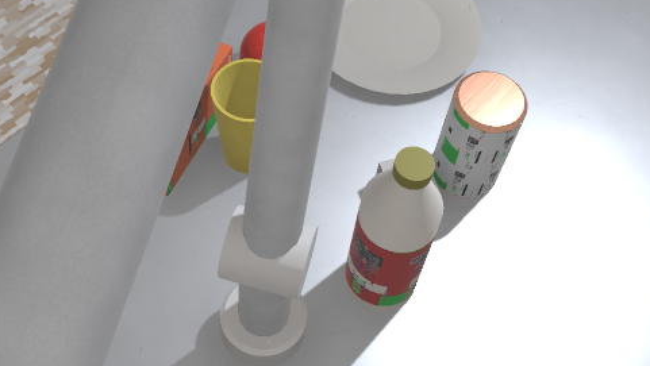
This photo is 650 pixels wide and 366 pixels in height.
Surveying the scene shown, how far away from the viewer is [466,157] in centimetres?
88.5

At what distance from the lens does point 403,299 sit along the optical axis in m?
0.87

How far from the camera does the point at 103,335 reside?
0.873 feet

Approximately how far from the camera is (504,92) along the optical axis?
0.86 m

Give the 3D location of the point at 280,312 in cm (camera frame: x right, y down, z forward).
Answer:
(-3.5, 10.3, 78.8)

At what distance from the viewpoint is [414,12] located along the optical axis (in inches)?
41.54

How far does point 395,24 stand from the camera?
1.04 m

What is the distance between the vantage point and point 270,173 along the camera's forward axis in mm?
642

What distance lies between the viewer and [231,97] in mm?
911

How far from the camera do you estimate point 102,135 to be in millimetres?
263

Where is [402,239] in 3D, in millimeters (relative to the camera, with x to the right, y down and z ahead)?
(59, 44, 759)
